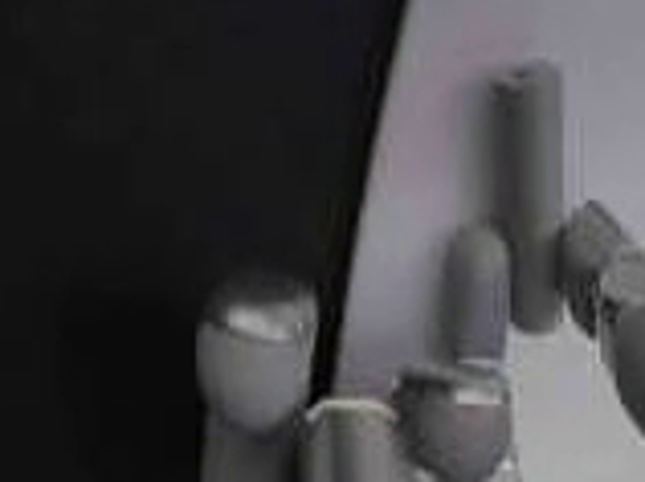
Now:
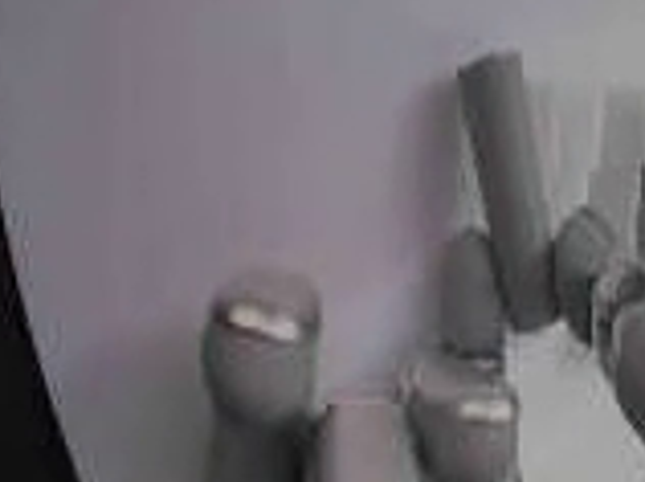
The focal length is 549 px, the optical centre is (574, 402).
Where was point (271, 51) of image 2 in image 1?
[572, 66]
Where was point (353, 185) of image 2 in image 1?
[589, 197]
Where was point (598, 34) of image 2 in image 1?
out of view
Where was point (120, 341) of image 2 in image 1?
[386, 224]
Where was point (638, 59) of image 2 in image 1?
out of view
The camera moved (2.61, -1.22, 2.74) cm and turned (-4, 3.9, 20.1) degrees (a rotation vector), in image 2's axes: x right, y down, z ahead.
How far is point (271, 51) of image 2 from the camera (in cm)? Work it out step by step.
Same point in image 1: (572, 66)
Lens distortion: too large to triangulate
Depth by eye ≈ 8.7 cm
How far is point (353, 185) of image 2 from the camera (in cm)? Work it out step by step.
Same point in image 1: (589, 197)
Lens distortion: too large to triangulate
Depth by eye ≈ 11.1 cm
